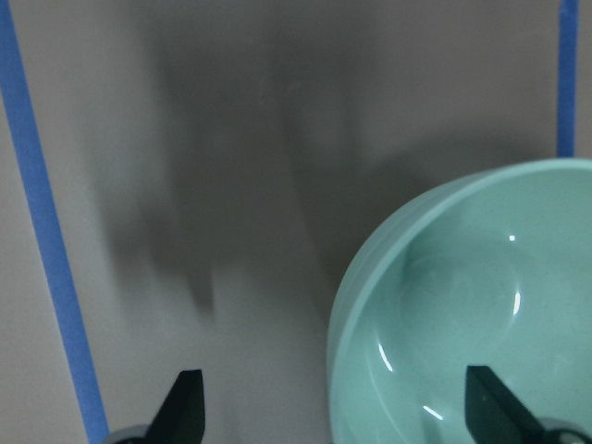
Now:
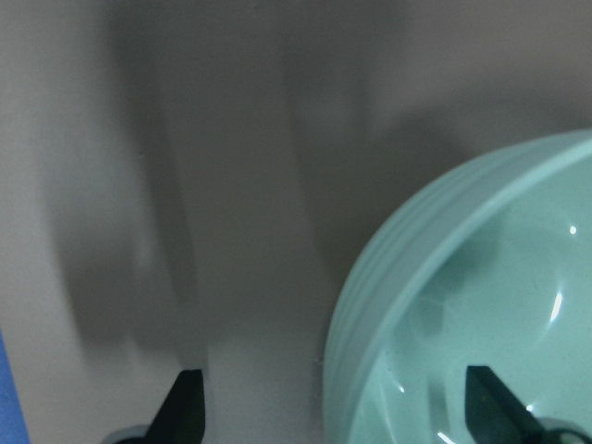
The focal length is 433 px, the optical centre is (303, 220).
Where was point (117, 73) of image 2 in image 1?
[164, 145]
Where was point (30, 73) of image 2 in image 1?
[102, 150]
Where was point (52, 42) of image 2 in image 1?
[117, 127]
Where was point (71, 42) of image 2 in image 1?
[131, 126]
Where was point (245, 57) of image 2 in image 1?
[258, 126]
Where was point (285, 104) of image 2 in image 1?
[291, 158]
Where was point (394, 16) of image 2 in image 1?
[372, 84]
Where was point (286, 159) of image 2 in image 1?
[295, 200]
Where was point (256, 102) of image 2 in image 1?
[269, 158]
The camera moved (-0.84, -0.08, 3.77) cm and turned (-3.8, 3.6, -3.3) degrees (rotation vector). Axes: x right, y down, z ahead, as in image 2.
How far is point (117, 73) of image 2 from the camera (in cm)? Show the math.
In image 1: (164, 145)
Lens distortion: small
Without the rotation = (164, 145) rotated by (3.8, -3.6, 3.3) degrees = (137, 104)
Disparity in y = 104 - 73 = 31 px
Pixels from centre = 104 - 220 = -116 px
Depth = (focal length × move down - pixels from centre × move ahead) / disparity = (433 × (-0.08) - (-116) × 3.77) / 31 = (-34.64 - (-437.32)) / 31 = 402.68 / 31 = 13.0 cm
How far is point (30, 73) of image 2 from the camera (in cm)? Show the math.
In image 1: (102, 150)
Lens distortion: small
Without the rotation = (102, 150) rotated by (3.8, -3.6, 3.3) degrees = (70, 105)
Disparity in x = 70 - 30 = 40 px
Pixels from centre = 70 - 303 = -233 px
Depth = (focal length × move right - pixels from centre × move ahead) / disparity = (433 × (-0.84) - (-233) × 3.77) / 40 = (-363.72 - (-878.41)) / 40 = 514.69 / 40 = 12.9 cm
